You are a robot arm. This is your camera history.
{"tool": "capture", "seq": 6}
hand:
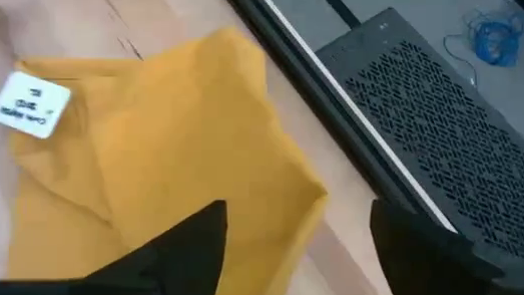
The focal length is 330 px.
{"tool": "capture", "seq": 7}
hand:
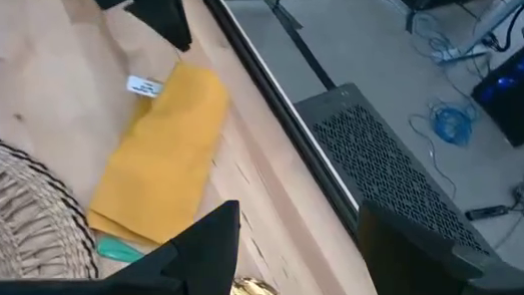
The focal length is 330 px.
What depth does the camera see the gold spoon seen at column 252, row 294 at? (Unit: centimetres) 34.2 centimeters
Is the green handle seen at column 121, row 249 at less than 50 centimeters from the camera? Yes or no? yes
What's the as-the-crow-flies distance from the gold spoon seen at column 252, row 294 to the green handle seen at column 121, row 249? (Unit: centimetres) 14.8 centimeters
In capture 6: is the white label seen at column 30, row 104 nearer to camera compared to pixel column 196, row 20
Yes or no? yes
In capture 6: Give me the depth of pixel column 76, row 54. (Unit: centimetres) 25.6 centimeters
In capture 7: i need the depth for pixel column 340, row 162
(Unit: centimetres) 70.4 centimeters
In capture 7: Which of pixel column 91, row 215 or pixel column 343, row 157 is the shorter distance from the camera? pixel column 91, row 215
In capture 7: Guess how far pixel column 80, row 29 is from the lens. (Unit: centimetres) 48.1 centimeters
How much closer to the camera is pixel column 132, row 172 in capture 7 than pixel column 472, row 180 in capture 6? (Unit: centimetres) 9.4 centimeters
